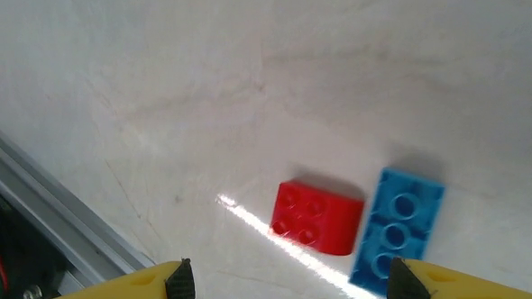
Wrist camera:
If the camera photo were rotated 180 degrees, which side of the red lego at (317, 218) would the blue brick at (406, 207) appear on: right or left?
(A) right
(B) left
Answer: B
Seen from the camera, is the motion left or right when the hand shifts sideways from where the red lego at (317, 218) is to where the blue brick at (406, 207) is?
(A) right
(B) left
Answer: A
